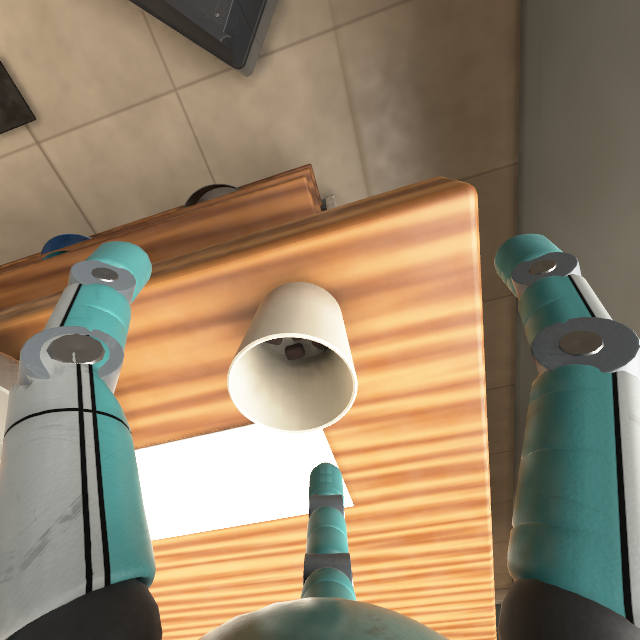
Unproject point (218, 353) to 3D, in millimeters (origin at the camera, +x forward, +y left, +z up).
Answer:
(297, 97, -32)

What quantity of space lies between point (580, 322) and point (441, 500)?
0.43 m

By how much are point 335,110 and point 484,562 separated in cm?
116.1

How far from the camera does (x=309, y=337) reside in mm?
182

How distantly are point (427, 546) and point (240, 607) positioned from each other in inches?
14.87

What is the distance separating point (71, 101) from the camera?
37.66 inches

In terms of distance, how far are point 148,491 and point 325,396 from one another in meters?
0.32

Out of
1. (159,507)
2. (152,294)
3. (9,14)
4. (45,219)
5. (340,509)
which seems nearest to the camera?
(340,509)

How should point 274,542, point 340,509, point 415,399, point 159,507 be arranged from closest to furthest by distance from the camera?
point 340,509
point 415,399
point 159,507
point 274,542

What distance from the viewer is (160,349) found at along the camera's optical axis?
0.29m

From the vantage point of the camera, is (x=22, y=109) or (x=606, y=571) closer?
(x=606, y=571)

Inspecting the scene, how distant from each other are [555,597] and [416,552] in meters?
0.56

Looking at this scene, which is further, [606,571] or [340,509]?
[340,509]

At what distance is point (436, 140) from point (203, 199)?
2.500 feet

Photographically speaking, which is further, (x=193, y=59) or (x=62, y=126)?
(x=62, y=126)

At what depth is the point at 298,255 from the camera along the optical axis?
0.823 feet

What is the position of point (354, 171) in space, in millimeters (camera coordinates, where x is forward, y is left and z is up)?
(1053, -117, 502)

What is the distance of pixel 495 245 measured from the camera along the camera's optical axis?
117.8 cm

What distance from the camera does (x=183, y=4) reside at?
0.67 m

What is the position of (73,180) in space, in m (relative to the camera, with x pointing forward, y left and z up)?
(1.065, 0.843, 0.477)

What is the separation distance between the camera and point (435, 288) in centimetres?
26.5

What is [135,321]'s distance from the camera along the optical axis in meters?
0.28

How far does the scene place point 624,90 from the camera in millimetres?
636
